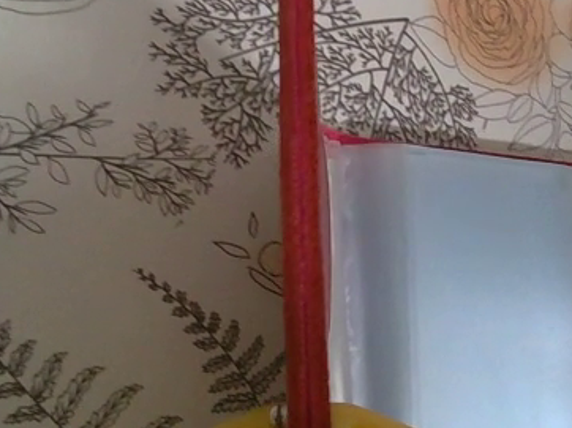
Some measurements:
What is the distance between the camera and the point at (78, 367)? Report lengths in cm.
Its depth is about 11.1 cm.
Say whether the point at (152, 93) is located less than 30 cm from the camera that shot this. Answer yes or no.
yes
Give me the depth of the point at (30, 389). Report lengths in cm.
Estimated at 10.8 cm.
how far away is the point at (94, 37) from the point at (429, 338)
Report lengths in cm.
approx 9.2 cm
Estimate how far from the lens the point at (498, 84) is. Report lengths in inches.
The camera is 6.2 in from the point at (498, 84).
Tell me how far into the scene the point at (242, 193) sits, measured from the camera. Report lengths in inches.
Estimated at 5.0 in.
